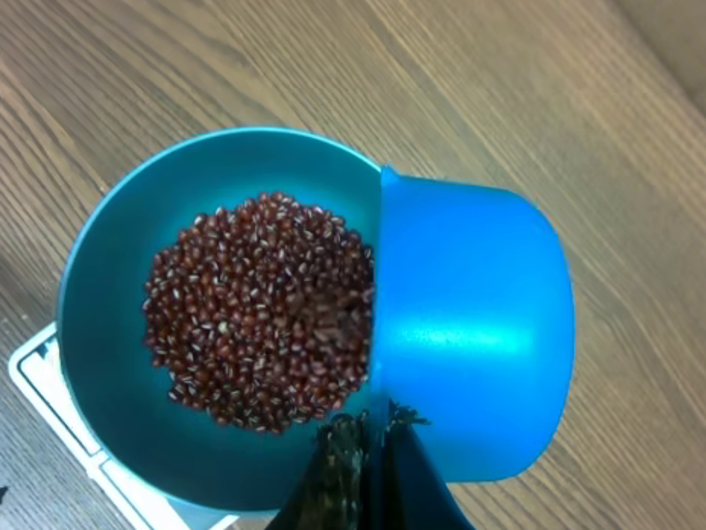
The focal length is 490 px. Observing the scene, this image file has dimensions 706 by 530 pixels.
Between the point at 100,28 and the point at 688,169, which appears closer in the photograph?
the point at 100,28

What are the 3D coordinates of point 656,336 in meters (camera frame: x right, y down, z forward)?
(0.221, 0.052, 0.344)

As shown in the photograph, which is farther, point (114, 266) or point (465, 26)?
point (465, 26)

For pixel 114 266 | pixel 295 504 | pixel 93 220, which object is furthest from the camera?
pixel 114 266

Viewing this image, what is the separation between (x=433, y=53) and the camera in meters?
0.341

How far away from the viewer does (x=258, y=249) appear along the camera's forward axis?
268 mm

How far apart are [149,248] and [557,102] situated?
0.953 ft

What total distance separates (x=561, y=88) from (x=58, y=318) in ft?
1.123

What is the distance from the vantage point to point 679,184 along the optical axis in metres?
0.355

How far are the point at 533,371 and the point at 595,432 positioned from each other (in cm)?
28.5

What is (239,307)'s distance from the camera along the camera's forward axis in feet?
0.870

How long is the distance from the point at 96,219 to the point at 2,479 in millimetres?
191

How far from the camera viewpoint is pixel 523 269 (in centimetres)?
10.4

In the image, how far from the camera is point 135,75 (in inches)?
12.53

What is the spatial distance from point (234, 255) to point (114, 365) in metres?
0.077

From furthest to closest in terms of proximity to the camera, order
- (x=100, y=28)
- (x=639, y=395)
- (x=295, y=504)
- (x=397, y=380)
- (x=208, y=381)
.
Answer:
1. (x=639, y=395)
2. (x=100, y=28)
3. (x=208, y=381)
4. (x=397, y=380)
5. (x=295, y=504)

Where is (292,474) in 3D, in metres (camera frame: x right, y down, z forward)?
(-0.029, 0.103, 0.244)

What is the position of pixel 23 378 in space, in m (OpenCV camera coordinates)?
(-0.184, 0.064, 0.286)

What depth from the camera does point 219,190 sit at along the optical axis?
25.8cm

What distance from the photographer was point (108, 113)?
0.315 meters

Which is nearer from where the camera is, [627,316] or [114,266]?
[114,266]

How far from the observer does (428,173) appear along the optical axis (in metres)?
0.334

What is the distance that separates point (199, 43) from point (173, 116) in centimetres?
5.2
